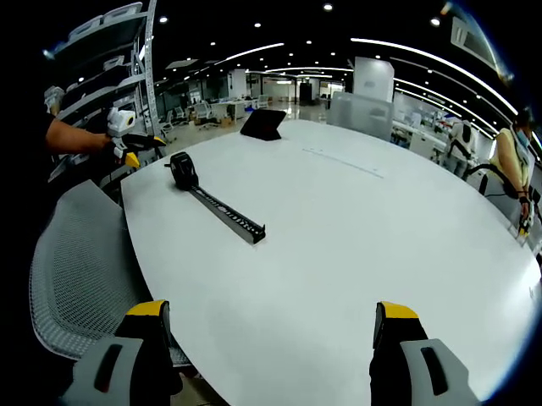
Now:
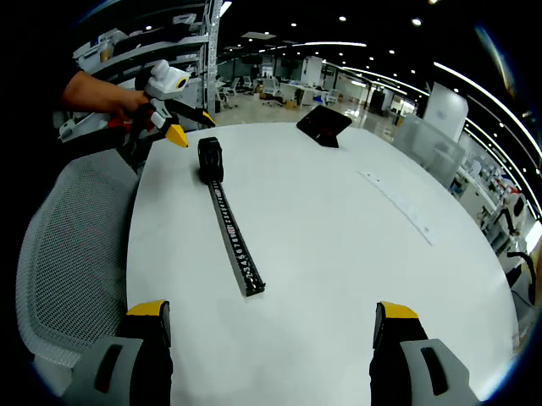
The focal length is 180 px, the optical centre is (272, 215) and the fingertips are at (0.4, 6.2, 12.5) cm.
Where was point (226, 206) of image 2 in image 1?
[211, 198]
